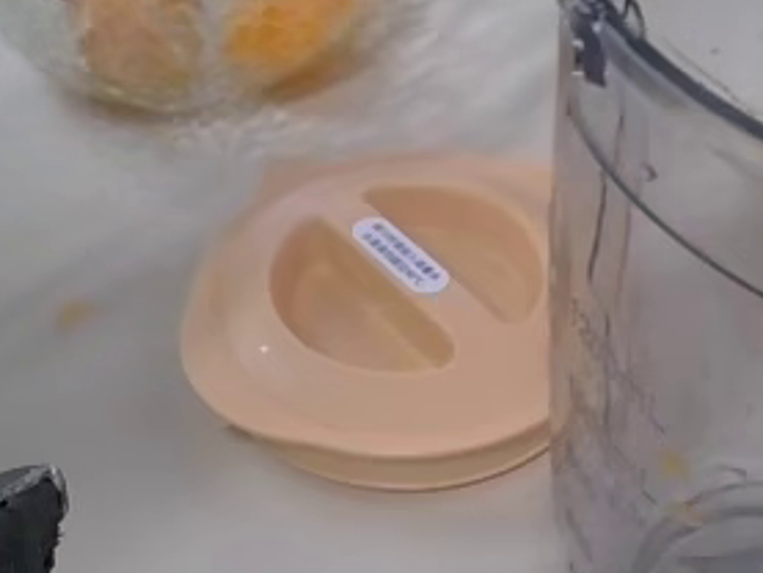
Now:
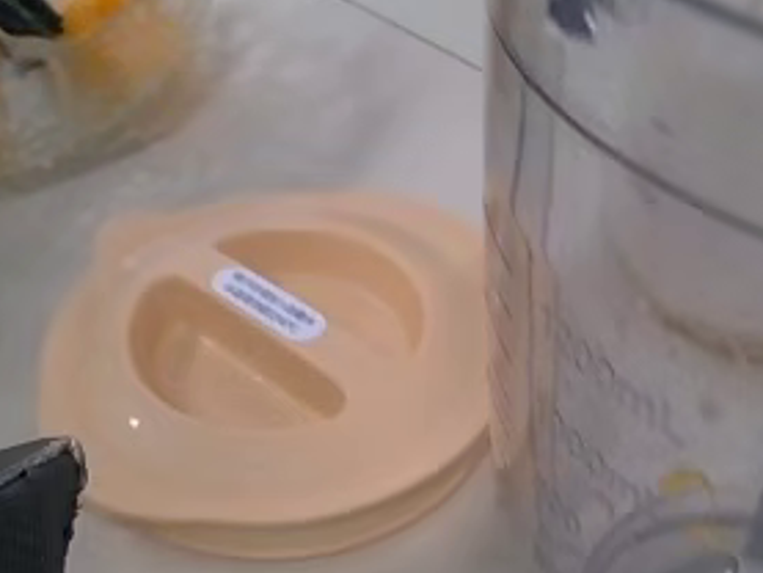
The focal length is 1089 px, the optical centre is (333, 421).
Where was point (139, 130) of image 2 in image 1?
[315, 75]
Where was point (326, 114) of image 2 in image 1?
[495, 75]
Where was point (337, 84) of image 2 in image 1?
[511, 45]
